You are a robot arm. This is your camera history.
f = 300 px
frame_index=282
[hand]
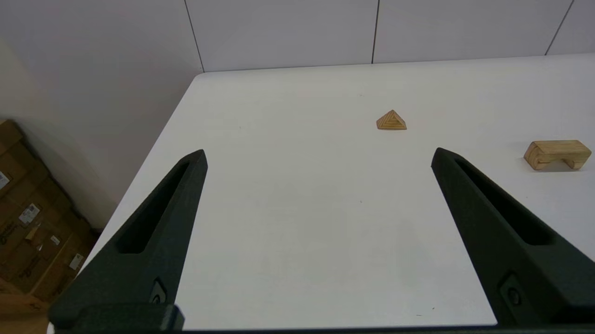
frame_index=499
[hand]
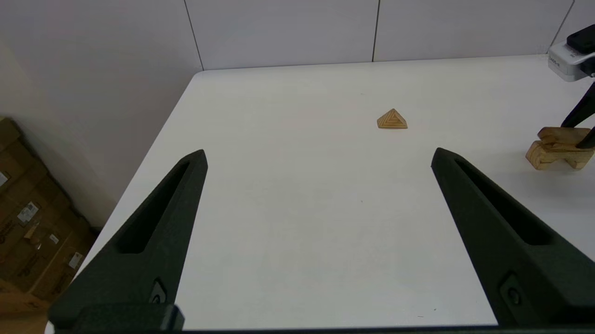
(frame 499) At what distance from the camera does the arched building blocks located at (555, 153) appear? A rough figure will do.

It's 15 inches away.

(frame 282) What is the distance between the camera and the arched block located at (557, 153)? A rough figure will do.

15 inches or so.

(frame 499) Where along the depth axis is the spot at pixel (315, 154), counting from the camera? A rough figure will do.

Somewhere near 18 inches.

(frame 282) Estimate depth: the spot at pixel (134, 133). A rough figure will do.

33 inches, roughly.

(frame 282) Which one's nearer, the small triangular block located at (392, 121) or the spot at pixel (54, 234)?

the small triangular block located at (392, 121)

